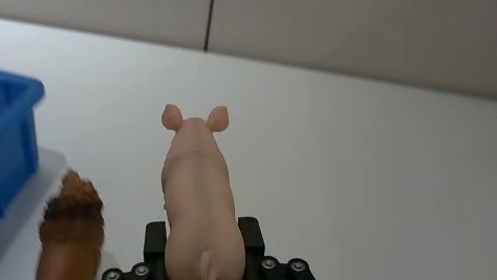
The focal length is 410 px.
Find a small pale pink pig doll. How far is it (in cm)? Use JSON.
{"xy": [204, 244], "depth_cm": 15.1}
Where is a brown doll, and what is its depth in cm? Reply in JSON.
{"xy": [71, 227], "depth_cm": 20.8}
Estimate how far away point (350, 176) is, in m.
0.357
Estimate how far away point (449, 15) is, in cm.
46.0
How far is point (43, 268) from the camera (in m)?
0.199
